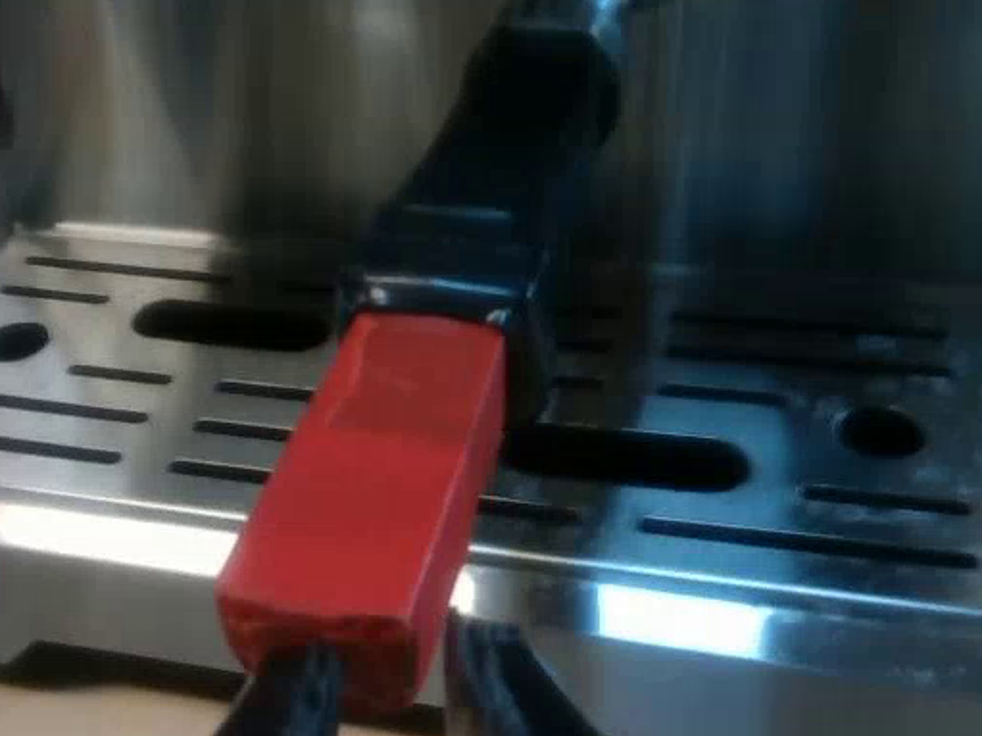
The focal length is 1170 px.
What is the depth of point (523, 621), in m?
0.243
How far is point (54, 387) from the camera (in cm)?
30.9
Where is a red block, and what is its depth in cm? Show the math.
Location: (377, 483)
Opposite edges: (276, 471), (470, 533)
Size in pixels = sqrt((470 - 276)^2 + (533 - 471)^2) = 204 px
True size: about 2.4 cm
Distance = focal length * true size / size in pixels = 1170 * 2.4 / 204 = 13.8 cm
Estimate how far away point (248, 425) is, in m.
0.292
